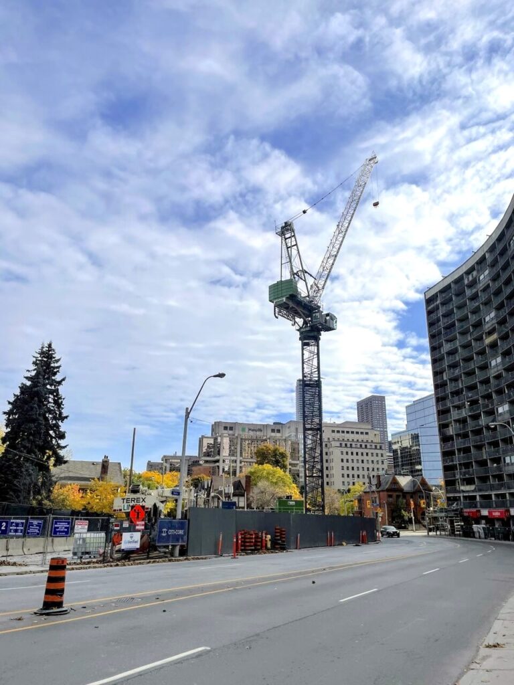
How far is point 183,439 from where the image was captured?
92.3ft

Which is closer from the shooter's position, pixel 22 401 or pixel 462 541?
pixel 22 401

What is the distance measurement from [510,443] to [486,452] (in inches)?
205

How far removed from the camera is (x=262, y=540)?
34719mm

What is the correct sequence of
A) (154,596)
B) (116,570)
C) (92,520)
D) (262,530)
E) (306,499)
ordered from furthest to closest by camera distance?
(306,499) > (262,530) > (92,520) > (116,570) > (154,596)

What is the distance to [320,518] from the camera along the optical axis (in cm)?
4466

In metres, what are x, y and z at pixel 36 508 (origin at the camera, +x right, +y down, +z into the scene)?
(-16.72, 12.61, 38.72)

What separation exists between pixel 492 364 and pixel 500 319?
7.06 metres

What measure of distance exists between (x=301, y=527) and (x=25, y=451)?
83.9ft

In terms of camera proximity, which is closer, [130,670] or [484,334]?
[130,670]

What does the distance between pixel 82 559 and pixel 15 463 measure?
25109 millimetres

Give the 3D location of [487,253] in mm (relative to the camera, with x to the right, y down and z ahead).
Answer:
(34507, -13372, 76438)

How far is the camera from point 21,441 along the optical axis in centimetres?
4653

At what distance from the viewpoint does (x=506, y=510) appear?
66.6 m

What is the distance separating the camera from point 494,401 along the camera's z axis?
71688 millimetres

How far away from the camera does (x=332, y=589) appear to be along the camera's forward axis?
47.9 ft

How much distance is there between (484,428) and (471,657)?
242 ft

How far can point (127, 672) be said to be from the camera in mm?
6211

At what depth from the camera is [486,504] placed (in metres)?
71.4

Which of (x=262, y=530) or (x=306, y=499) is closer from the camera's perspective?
(x=262, y=530)

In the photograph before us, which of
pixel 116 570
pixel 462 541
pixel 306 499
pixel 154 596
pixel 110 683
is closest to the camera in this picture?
pixel 110 683

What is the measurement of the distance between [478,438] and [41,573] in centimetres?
6963

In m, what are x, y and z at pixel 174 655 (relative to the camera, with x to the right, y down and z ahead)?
(-1.14, 4.33, 7.07)
